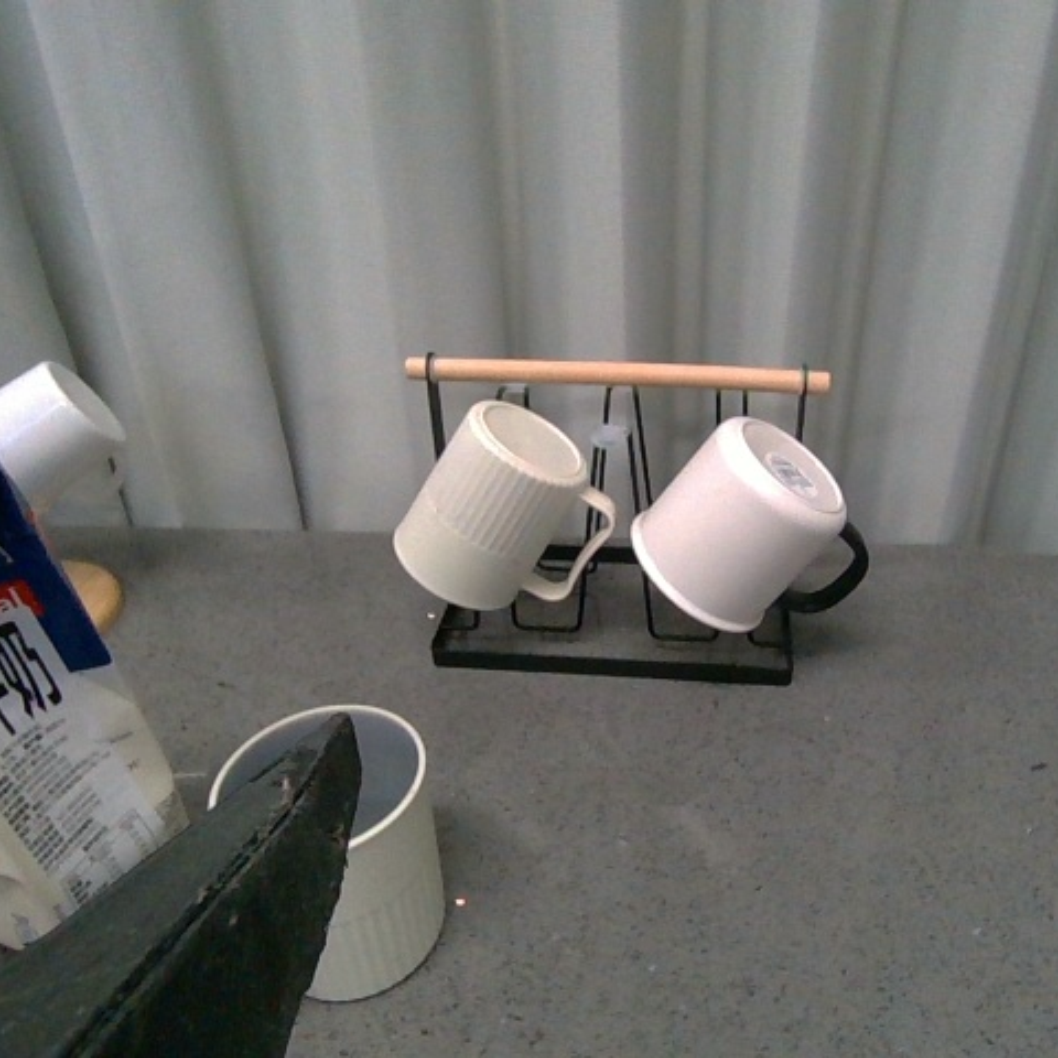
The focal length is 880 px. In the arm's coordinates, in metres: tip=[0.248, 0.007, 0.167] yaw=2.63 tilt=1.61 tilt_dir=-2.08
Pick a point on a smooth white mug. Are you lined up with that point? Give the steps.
Smooth white mug: at (754, 505)
Where the gripper would land if lowered vertically: below the image
Offset right in the image ≈ 0.049 m
Offset up in the image ≈ 0.325 m
Image right, in the arm's axes = (cos(yaw), sin(yaw)) = (cos(2.63), sin(2.63)) = (-0.872, 0.490)
Image up, in the arm's axes = (-sin(yaw), cos(yaw)) = (-0.490, -0.872)
Move = offset right × image right + offset up × image up = 0.049 × (-0.872, 0.490) + 0.325 × (-0.490, -0.872) = (-0.202, -0.259) m
Goal = tip + move = (0.248, 0.007) + (-0.202, -0.259) = (0.046, -0.252) m
Distance to move = √((-0.202)² + (-0.259)²) = 0.328 m
Lined up (within 0.02 m)? 0.328 ≥ 0.02, so no
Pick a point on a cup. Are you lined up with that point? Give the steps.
Cup: at (505, 483)
Where the gripper would land if lowered vertically: below the image
Offset right in the image ≈ -0.079 m
Offset up in the image ≈ 0.345 m
Image right, in the arm's axes = (cos(yaw), sin(yaw)) = (cos(2.63), sin(2.63)) = (-0.872, 0.490)
Image up, in the arm's axes = (-sin(yaw), cos(yaw)) = (-0.490, -0.872)
Move = offset right × image right + offset up × image up = -0.079 × (-0.872, 0.490) + 0.345 × (-0.490, -0.872) = (-0.100, -0.340) m
Goal = tip + move = (0.248, 0.007) + (-0.100, -0.340) = (0.148, -0.333) m
Distance to move = √((-0.100)² + (-0.340)²) = 0.354 m
Lined up (within 0.02 m)? 0.354 ≥ 0.02, so no
